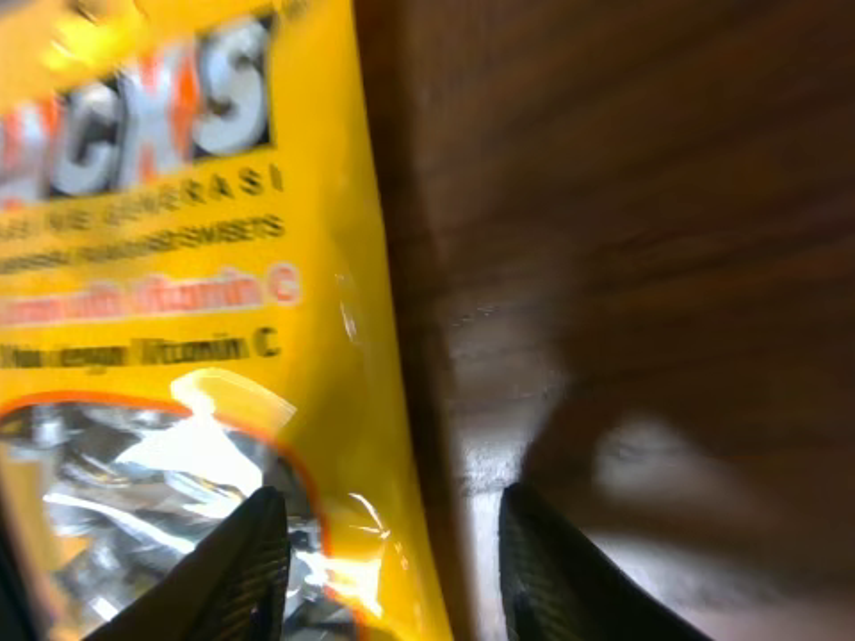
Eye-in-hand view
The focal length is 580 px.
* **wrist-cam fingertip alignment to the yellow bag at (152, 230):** 4 cm to the left and 5 cm up.
